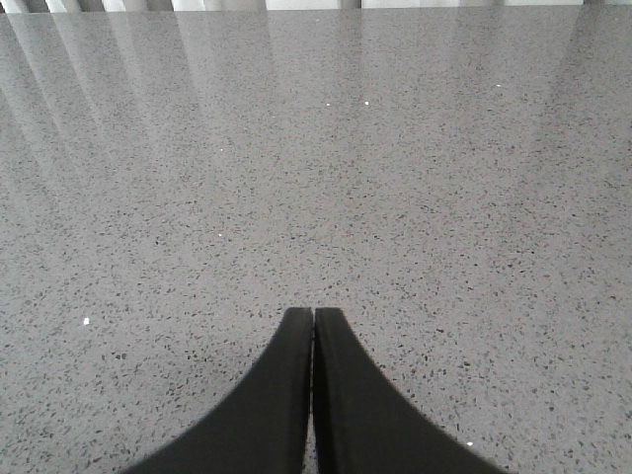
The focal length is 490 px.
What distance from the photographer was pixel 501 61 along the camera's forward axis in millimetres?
525

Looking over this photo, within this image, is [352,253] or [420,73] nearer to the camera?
[352,253]

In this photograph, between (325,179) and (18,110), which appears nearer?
(325,179)

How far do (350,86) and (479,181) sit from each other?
18.9cm

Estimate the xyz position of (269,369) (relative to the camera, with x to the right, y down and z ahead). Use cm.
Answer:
(-0.8, 2.5, 8.4)

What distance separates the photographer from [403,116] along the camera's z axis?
45.7cm

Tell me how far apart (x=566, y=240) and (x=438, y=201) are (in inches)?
3.48

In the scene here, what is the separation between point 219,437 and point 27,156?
457 millimetres

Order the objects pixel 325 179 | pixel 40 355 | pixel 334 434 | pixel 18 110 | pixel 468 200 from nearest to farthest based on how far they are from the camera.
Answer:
pixel 334 434 → pixel 40 355 → pixel 468 200 → pixel 325 179 → pixel 18 110

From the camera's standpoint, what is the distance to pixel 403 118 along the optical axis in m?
0.456

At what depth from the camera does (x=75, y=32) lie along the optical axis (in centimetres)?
64.6

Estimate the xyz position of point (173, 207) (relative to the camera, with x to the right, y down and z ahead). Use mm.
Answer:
(-108, -14, 378)

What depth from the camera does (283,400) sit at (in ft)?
0.244

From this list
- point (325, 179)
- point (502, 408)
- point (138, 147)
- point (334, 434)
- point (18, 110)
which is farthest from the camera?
point (18, 110)

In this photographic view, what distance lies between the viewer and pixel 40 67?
0.569 metres

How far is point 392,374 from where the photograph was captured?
0.262 m

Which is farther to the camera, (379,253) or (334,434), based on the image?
(379,253)

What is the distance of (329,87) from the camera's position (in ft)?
1.662

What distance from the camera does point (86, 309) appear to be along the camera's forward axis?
309 mm

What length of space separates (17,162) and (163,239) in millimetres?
186

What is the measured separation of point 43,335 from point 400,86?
38.4 centimetres

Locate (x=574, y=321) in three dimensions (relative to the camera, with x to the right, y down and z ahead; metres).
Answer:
(0.151, 0.055, 0.283)

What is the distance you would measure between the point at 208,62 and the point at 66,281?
33.0 cm
